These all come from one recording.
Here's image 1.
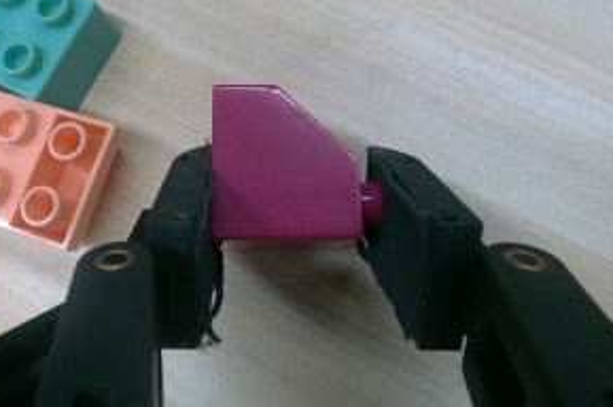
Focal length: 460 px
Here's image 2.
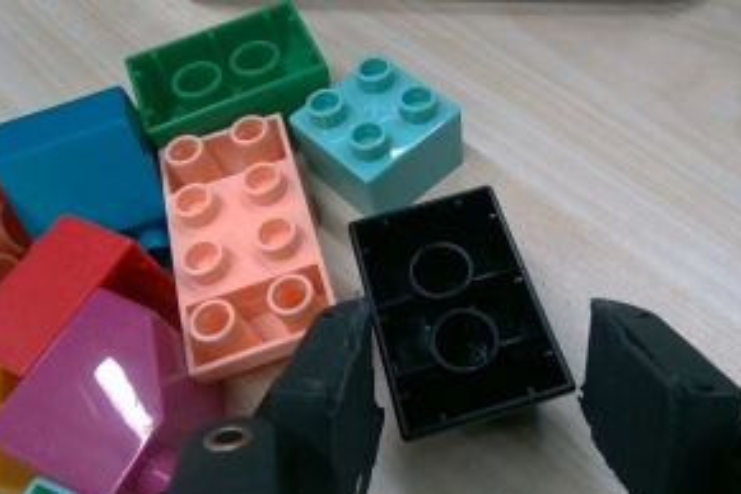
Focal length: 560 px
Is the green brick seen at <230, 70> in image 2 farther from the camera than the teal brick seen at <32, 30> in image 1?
yes
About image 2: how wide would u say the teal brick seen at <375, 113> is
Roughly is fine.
37 millimeters
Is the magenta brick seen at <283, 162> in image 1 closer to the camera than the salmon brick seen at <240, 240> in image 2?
yes
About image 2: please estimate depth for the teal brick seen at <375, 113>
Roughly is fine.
139 millimeters
